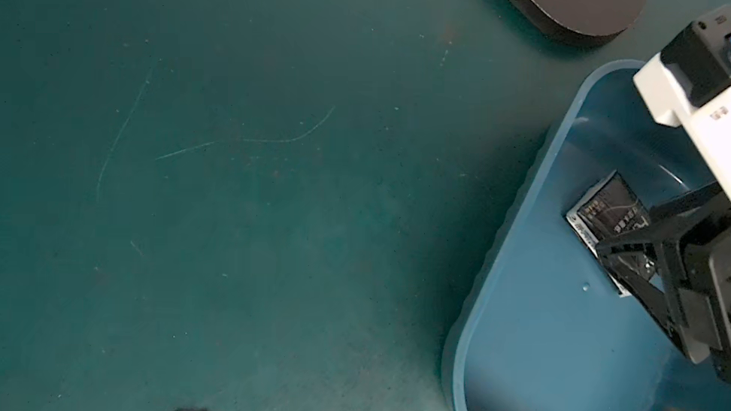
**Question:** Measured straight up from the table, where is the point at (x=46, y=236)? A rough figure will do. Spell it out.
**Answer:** Zero millimetres.

